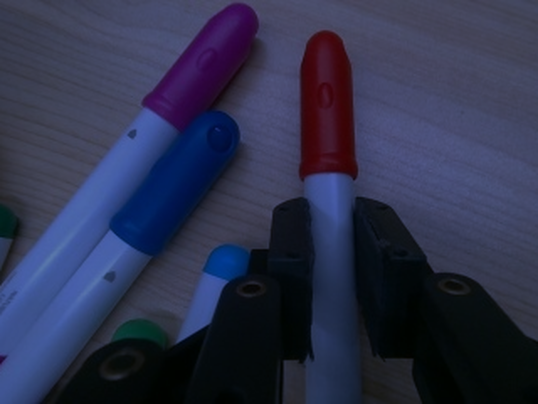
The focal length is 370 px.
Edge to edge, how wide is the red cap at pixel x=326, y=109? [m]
0.013m
